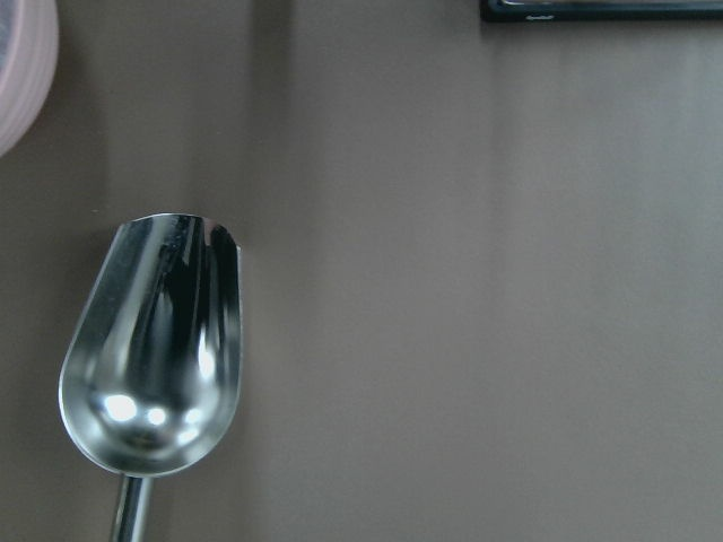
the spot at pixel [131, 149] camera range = 31.9 centimetres
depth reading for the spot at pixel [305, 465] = 33.9 centimetres
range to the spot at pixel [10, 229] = 31.9 centimetres
